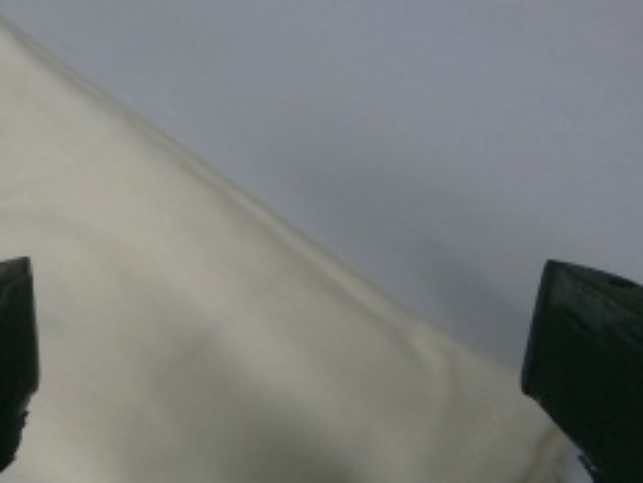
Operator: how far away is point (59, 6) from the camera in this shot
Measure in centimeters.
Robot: 23.1cm.
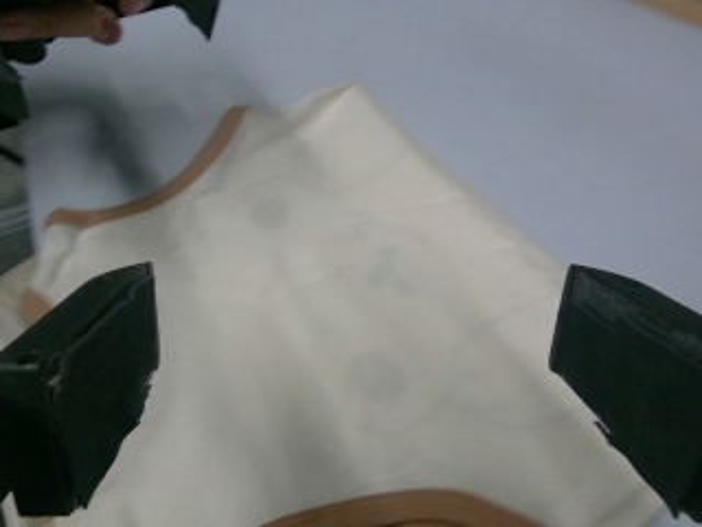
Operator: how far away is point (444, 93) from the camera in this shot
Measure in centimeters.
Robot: 34.3cm.
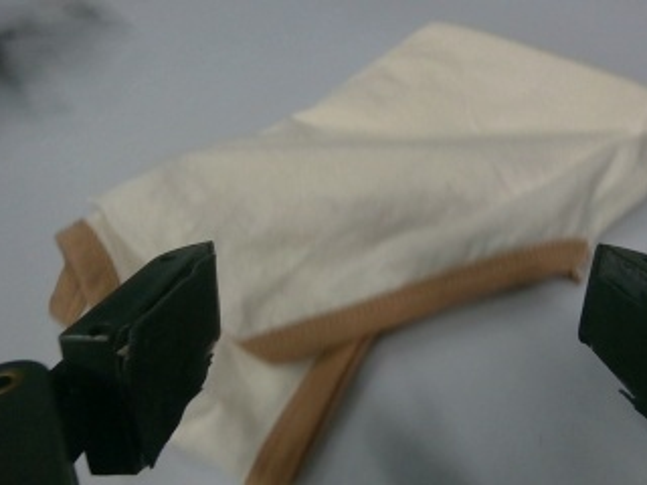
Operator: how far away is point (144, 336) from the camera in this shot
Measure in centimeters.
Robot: 6.9cm.
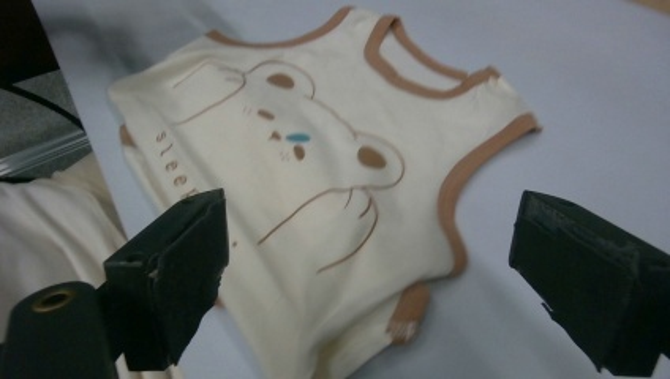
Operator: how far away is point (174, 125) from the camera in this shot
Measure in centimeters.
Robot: 24.6cm.
